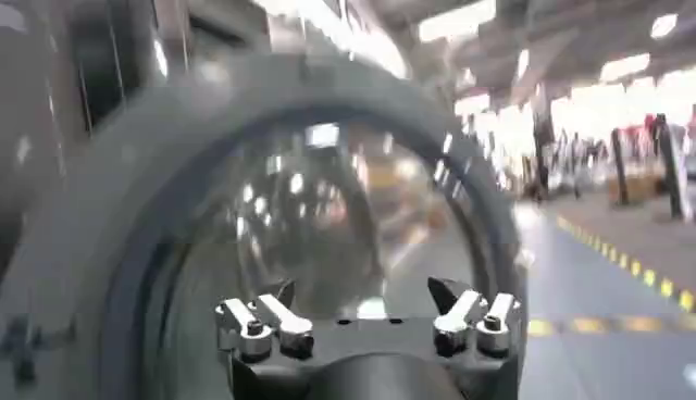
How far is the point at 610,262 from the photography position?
2426 mm

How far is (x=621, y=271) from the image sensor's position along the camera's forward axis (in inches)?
86.63

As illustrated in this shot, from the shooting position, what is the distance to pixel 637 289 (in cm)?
184.9

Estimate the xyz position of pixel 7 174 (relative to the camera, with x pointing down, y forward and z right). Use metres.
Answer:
(-0.023, 0.278, -0.266)

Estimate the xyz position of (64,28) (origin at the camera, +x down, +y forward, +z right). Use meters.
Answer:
(-0.170, 0.345, -0.275)

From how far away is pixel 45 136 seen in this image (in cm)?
30.9

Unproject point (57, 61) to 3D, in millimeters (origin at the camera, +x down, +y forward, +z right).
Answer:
(-133, 331, -271)

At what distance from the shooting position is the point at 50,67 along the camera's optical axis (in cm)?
32.5

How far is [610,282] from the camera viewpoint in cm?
202.9

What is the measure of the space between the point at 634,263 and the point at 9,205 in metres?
2.953

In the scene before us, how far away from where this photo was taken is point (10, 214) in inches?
10.64

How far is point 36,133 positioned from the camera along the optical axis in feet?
0.995

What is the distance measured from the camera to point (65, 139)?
12.77 inches
